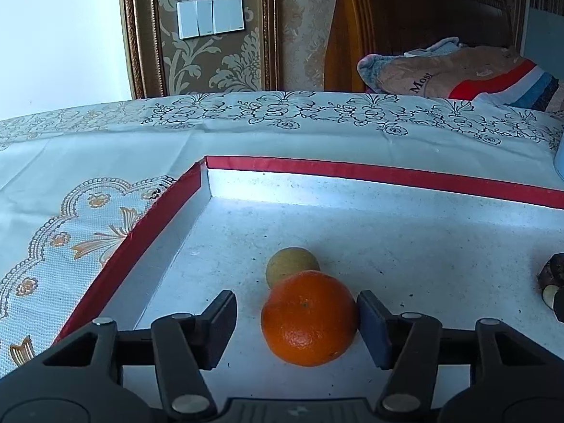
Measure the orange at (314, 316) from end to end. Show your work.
Real span ≈ 4.1 cm
Edges: (263, 334), (354, 303)
Span in the image = √((354 − 263)² + (334 − 303)²) = 96 px
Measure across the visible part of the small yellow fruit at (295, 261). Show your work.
Real span ≈ 2.7 cm
Edges: (265, 272), (313, 255)
Span in the image = √((313 − 265)² + (272 − 255)²) = 51 px
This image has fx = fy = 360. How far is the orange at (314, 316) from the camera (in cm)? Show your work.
Distance = focal length × real span ÷ span in the image = 360 × 4.1 ÷ 96 = 15.4 cm
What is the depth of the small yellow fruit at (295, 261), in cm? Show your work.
Distance = focal length × real span ÷ span in the image = 360 × 2.7 ÷ 51 = 19.1 cm
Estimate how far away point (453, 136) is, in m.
0.376
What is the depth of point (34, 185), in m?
0.295
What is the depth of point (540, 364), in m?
0.065
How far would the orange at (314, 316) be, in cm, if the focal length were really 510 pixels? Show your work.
Distance = focal length × real span ÷ span in the image = 510 × 4.1 ÷ 96 = 21.8 cm
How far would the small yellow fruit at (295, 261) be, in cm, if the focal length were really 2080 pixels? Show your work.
Distance = focal length × real span ÷ span in the image = 2080 × 2.7 ÷ 51 = 110.1 cm
